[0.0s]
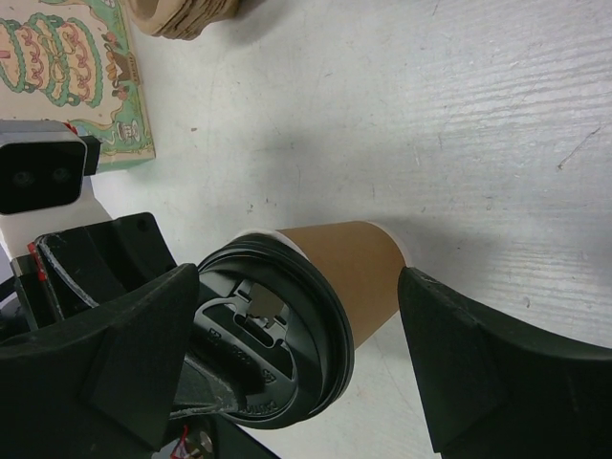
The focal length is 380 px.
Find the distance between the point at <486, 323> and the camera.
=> approx. 88 millimetres
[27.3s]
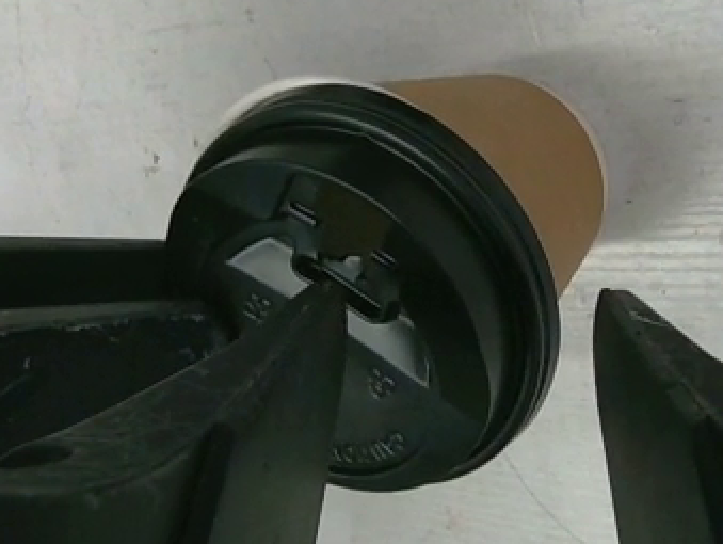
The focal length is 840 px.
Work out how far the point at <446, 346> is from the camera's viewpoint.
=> approx. 151 millimetres
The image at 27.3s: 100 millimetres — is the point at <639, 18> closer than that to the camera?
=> no
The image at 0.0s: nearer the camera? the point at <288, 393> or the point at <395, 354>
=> the point at <288, 393>
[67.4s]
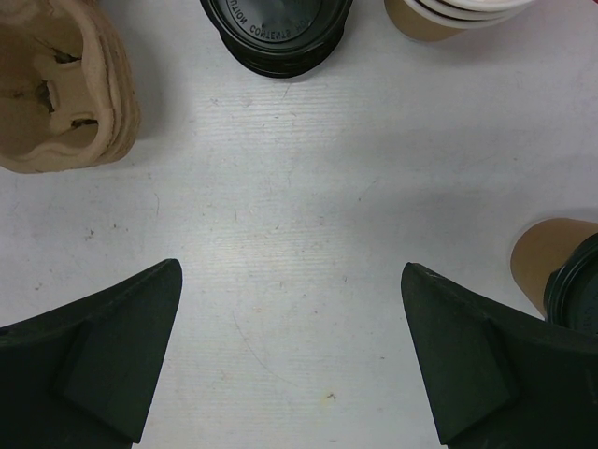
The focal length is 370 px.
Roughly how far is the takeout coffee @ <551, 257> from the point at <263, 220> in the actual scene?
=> approx. 203 millimetres
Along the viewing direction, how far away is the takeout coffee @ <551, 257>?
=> approx. 222 millimetres
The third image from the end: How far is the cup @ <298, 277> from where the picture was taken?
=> approx. 155 millimetres
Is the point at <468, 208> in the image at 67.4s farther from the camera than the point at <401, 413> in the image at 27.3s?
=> yes
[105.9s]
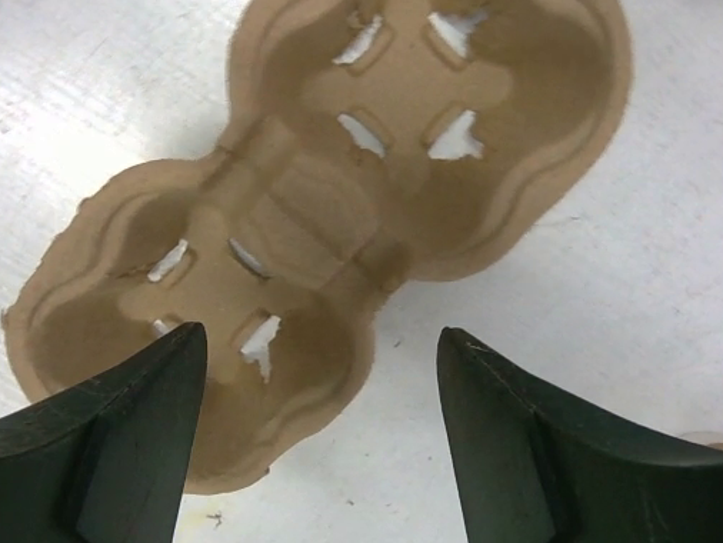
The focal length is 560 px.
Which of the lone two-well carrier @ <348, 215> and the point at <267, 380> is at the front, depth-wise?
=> the lone two-well carrier @ <348, 215>
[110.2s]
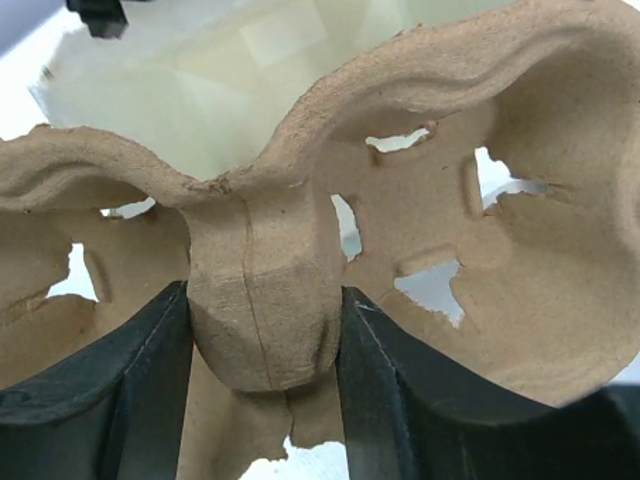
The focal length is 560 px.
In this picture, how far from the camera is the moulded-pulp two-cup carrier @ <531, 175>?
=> approx. 157 millimetres
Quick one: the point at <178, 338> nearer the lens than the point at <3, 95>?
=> yes
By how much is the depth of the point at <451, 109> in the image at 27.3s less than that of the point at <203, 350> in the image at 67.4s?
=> 174 millimetres
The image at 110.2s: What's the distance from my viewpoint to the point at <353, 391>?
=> approx. 119 millimetres
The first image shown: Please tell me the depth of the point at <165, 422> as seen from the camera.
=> approx. 118 millimetres
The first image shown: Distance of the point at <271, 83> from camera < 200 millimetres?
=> no
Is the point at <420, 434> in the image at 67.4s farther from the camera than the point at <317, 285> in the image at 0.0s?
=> yes
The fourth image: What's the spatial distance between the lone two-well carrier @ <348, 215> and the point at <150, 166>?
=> approx. 58 millimetres
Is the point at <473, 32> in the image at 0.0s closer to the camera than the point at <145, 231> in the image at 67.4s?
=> yes
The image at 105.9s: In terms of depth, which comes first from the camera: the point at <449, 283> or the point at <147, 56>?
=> the point at <147, 56>
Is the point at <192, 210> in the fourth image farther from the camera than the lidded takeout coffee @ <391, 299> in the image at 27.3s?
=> yes
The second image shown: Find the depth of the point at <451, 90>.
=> approx. 188 millimetres
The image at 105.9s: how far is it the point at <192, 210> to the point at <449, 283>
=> approx. 103 millimetres
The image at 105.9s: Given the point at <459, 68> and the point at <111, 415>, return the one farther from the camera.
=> the point at <459, 68>
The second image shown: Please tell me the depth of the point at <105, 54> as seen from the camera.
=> approx. 333 millimetres
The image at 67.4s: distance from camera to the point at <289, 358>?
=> approx. 334 millimetres
